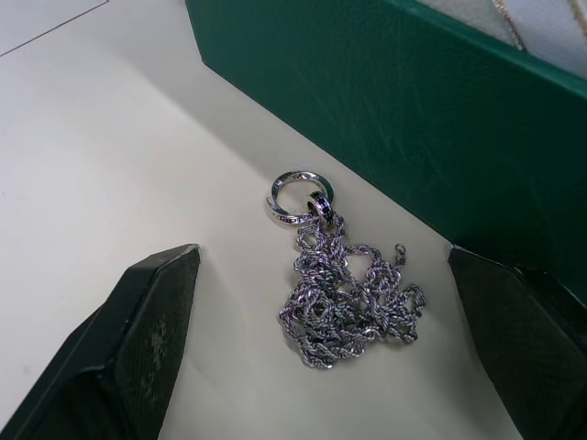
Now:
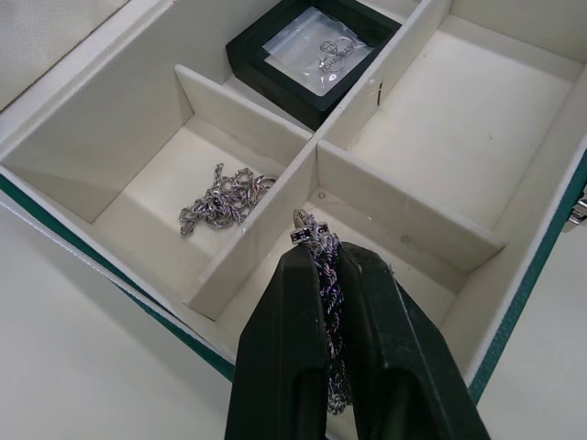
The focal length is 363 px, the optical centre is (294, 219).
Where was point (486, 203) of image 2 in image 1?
out of view
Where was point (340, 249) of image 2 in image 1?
on the gripper
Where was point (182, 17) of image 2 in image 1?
out of view
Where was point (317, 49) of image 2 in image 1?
out of view
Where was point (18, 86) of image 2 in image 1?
out of view
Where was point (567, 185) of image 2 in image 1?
out of view
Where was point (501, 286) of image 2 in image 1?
out of view
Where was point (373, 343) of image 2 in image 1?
on the gripper
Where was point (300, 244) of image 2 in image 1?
on the gripper
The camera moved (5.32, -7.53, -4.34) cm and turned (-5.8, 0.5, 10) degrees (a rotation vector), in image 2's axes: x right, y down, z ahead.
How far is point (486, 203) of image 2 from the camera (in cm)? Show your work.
Same point in image 1: out of view, so can't triangulate
Depth ≈ 16.6 cm
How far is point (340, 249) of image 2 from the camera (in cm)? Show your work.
Same point in image 1: it moves with the camera, so can't triangulate
Depth ≈ 9.0 cm
